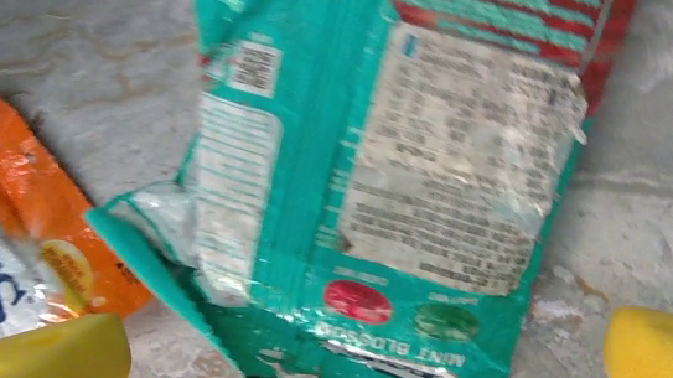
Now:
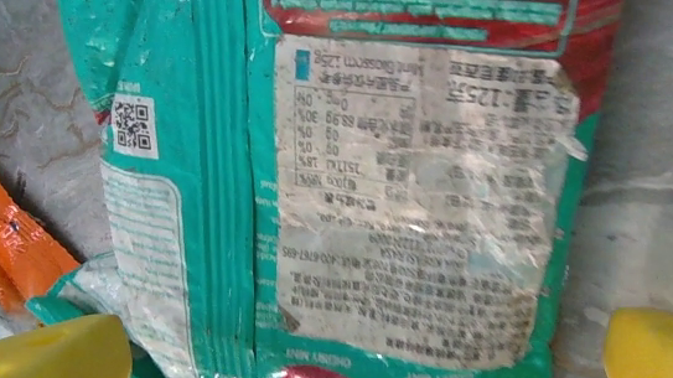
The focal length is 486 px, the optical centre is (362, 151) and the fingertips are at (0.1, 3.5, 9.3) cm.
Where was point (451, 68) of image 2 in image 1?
[512, 68]
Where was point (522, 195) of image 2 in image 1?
[540, 163]
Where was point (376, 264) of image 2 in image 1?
[423, 203]
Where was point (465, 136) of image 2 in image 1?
[510, 117]
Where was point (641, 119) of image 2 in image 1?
[613, 132]
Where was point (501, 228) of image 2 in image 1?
[521, 185]
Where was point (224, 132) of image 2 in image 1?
[333, 84]
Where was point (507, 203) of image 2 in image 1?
[529, 168]
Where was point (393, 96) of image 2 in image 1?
[469, 79]
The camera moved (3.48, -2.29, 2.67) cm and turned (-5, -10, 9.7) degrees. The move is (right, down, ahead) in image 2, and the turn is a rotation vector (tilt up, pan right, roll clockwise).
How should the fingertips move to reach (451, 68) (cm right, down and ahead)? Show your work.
In image 1: (512, 68)
Lens distortion: small
With the camera's turn undone = (512, 68) rotated by (5, 10, -9.7) degrees = (593, -18)
Disparity in x = 593 - 451 = 142 px
Pixels from centre = 593 - 362 = 231 px
Depth = (focal length * move right - pixels from centre * move ahead) / disparity = (486 * 3.48 - 231 * 2.67) / 142 = (1691.28 - 616.77) / 142 = 1074.51 / 142 = 7.6 cm
Right of the camera = (x - centre x) * depth / focal length = (451 - 362) * 7.6 / 486 = 1.4 cm
Down from the camera = (y - centre y) * depth / focal length = (68 - 151) * 7.6 / 486 = -1.3 cm
From the fingertips = (right, down, depth) - fingertips = (1.4, -1.3, 7.6) - (0.1, 3.5, 9.3) = (1.3, -4.8, -1.7) cm
Between the fingers? no
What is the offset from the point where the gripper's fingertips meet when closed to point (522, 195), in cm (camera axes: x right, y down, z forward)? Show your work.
In image 1: (540, 163)
Lens distortion: small
With the camera's turn undone = (540, 163) rotated by (5, 10, -9.7) degrees = (640, 79)
Disparity in x = 640 - 522 = 118 px
Pixels from centre = 640 - 362 = 278 px
Depth = (focal length * move right - pixels from centre * move ahead) / disparity = (486 * 3.48 - 278 * 2.67) / 118 = (1691.28 - 742.26) / 118 = 949.02 / 118 = 8.0 cm
Right of the camera = (x - centre x) * depth / focal length = (522 - 362) * 8.0 / 486 = 2.6 cm
Down from the camera = (y - centre y) * depth / focal length = (195 - 151) * 8.0 / 486 = 0.7 cm
From the fingertips = (right, down, depth) - fingertips = (2.6, 0.7, 8.0) - (0.1, 3.5, 9.3) = (2.5, -2.8, -1.3) cm
Between the fingers? no
